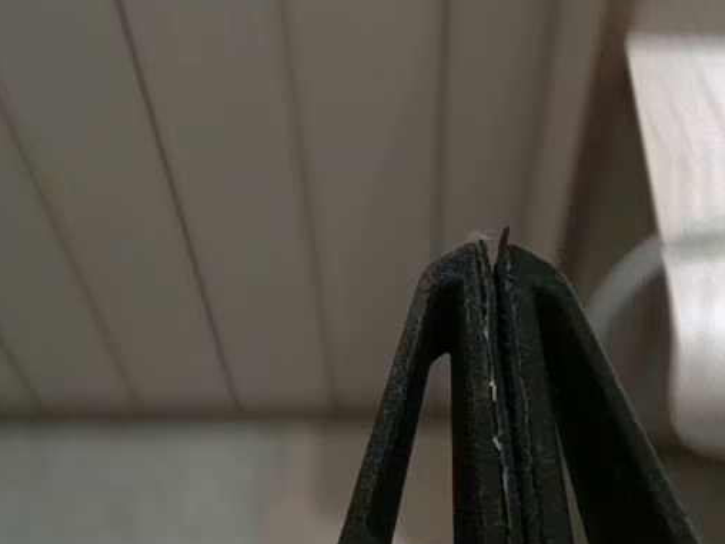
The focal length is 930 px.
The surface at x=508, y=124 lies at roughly 30 inches from the camera.
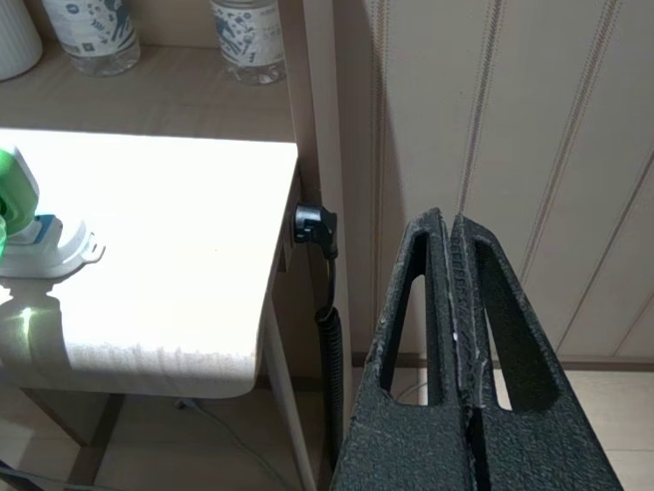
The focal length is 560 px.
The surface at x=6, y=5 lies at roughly 22 inches from the camera.
